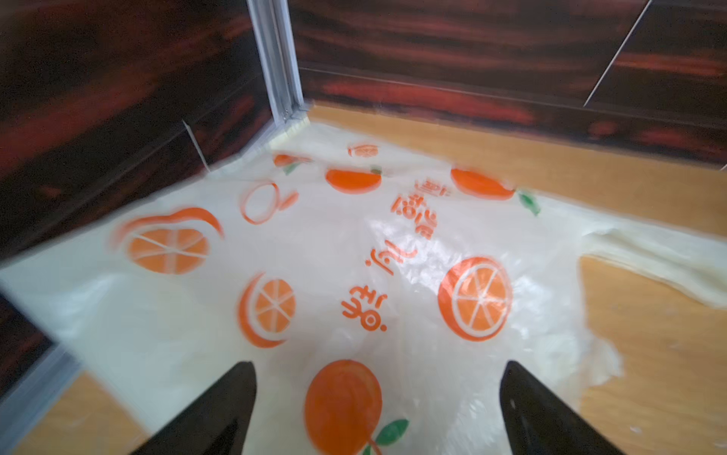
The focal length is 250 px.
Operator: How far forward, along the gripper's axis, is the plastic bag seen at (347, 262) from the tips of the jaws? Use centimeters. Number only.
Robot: 9.4
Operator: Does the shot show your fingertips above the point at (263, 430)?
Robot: yes
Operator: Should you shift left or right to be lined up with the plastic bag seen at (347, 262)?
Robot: left
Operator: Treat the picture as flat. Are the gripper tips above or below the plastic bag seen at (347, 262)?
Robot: below
